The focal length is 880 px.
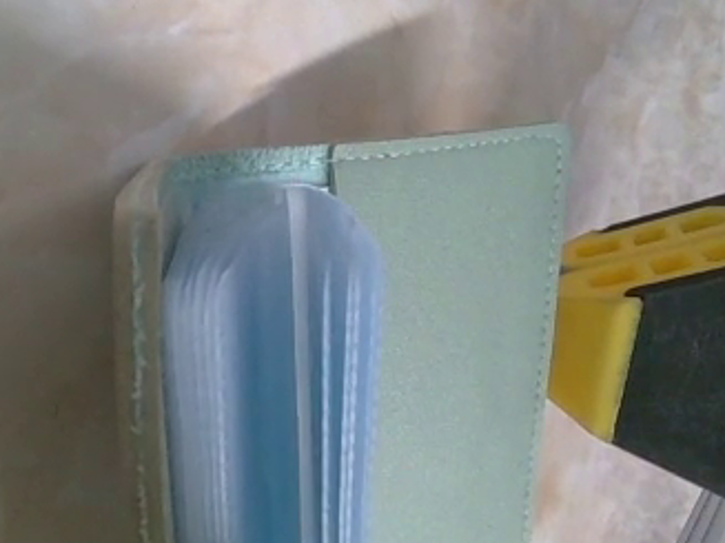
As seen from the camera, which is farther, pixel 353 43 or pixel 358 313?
pixel 353 43

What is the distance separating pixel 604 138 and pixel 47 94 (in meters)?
0.231

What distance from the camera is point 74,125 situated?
11.5cm

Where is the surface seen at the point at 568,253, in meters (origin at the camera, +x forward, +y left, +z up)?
(0.231, -0.051, 0.004)

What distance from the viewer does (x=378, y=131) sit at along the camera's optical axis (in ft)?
0.600

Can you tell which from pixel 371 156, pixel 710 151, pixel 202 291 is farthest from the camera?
pixel 710 151

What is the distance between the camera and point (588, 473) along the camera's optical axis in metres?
0.340

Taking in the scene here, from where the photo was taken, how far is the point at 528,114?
0.250 meters

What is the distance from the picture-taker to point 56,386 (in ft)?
0.378

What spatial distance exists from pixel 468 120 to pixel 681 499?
1.187 ft

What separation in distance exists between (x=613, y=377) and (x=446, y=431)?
0.143 ft

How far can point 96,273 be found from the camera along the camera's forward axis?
0.120 metres

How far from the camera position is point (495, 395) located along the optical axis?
0.184 m

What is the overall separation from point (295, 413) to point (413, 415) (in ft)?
0.218

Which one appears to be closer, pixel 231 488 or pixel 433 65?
pixel 231 488

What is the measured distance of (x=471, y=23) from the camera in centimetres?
21.4

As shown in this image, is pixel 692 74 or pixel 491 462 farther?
pixel 692 74

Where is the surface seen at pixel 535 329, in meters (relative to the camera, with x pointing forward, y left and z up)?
(0.189, -0.035, -0.012)

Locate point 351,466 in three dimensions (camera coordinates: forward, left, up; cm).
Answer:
(11.3, 0.1, -2.5)

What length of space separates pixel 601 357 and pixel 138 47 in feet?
0.397

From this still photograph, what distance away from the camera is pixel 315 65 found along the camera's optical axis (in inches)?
6.36

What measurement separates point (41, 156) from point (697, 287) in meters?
0.135

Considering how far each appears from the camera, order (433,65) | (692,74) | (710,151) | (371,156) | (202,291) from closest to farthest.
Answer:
(202,291)
(371,156)
(433,65)
(692,74)
(710,151)
